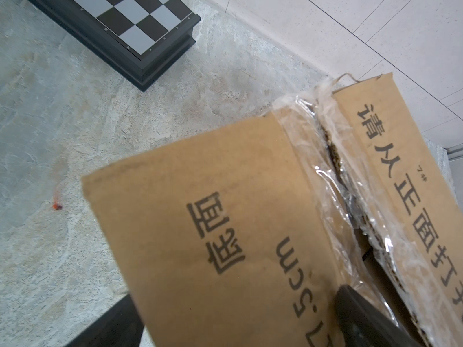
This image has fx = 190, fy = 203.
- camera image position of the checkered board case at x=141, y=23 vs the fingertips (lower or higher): Higher
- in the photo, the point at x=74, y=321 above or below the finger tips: Below
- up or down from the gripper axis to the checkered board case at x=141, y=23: Up
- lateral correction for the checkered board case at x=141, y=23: Left
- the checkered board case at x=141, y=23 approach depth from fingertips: 0.231 m
